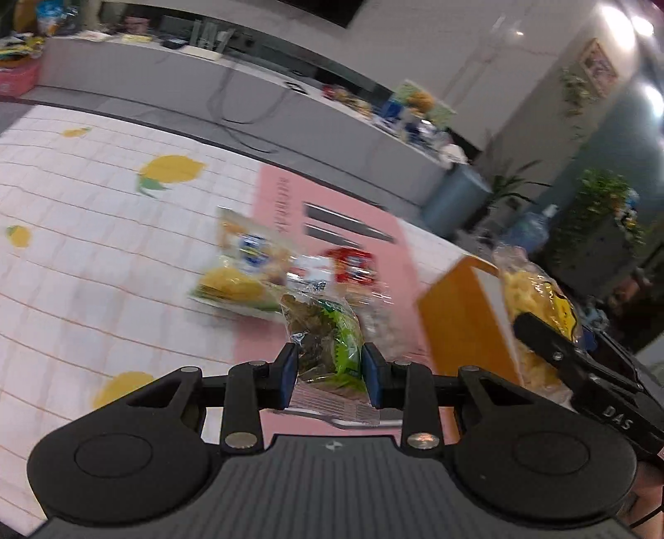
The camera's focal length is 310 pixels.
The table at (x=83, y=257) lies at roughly 24 cm from the camera.
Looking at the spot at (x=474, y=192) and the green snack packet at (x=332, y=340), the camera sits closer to the green snack packet at (x=332, y=340).
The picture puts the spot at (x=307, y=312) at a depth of 15 cm.
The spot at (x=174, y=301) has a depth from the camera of 28 cm.
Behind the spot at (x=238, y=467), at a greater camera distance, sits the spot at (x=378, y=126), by 138 cm.
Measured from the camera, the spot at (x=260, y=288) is 29 cm away.
